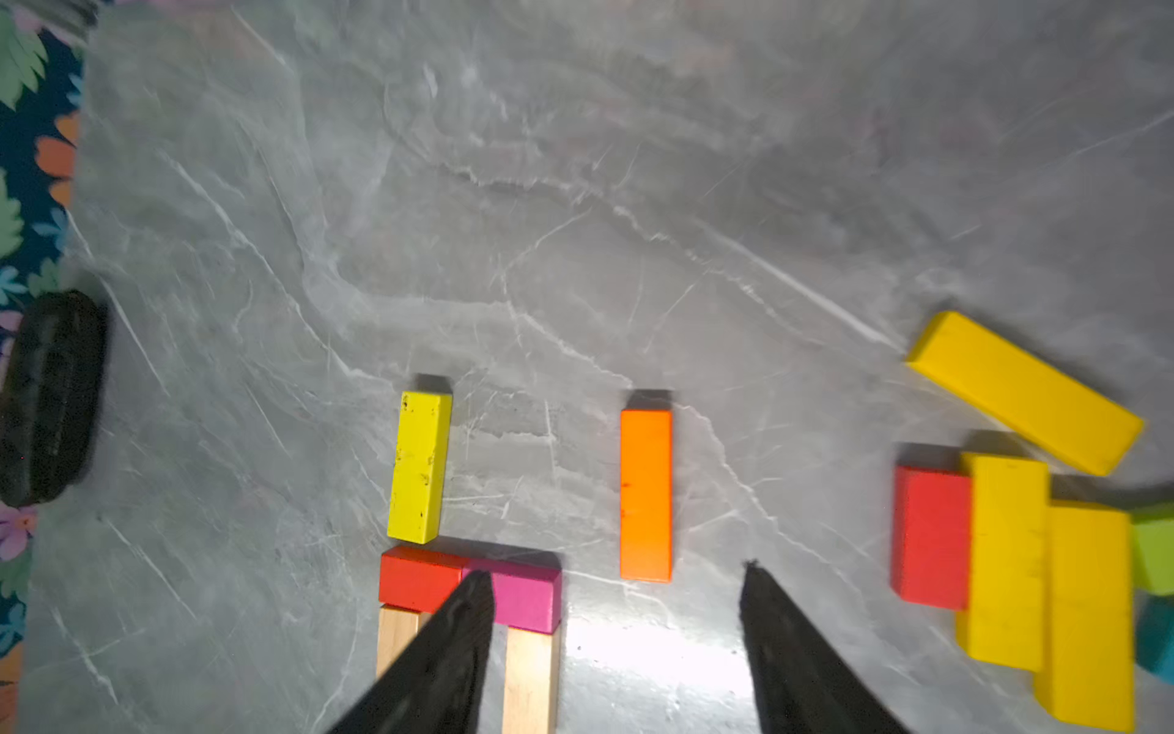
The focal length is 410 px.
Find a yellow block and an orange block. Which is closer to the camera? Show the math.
Yellow block: pixel (419, 467), depth ~ 26.3 cm
Orange block: pixel (645, 496), depth ~ 23.1 cm
Comparison: 23.1 < 26.3
Closer: orange block
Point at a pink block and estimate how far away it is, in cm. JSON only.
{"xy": [523, 594], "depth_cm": 24.4}
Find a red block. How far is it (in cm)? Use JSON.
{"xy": [419, 579], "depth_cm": 25.8}
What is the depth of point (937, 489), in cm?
20.2
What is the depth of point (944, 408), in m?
0.216
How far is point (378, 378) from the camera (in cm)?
28.9
